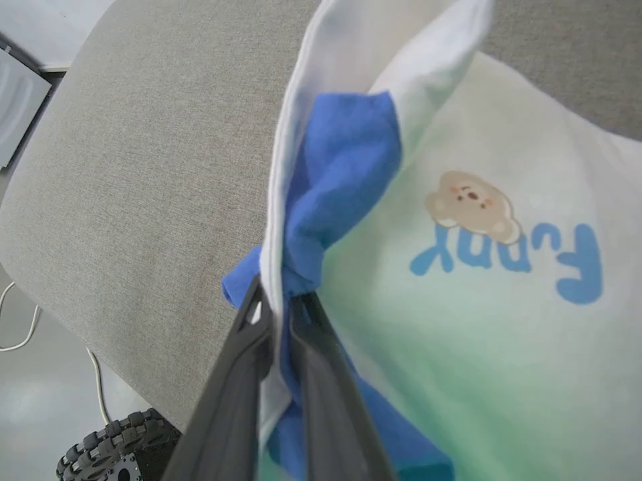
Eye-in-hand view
<question>Measure the point at x=569, y=448 to the garment @ x=497, y=286, straight line. A rough figure will do.</question>
<answer>6 cm</answer>
<question>What depth does the camera see the garment @ x=497, y=286 at? A rough figure will do.</question>
<answer>14 cm</answer>
<question>what is distance of the point at x=620, y=380 to the camera
A rough figure will do.</question>
<answer>13 cm</answer>
<question>The point at x=594, y=169 to the point at x=629, y=16, how far? A rough figure will do.</question>
<answer>11 cm</answer>
<question>depth of the point at x=569, y=448
A rough figure will do.</question>
<answer>13 cm</answer>
<question>What's the depth to the point at x=507, y=353? A rough figure will do.</question>
<answer>14 cm</answer>
<question>Is the point at x=629, y=16 set back farther from the camera than the point at x=594, y=169?</question>
<answer>yes</answer>
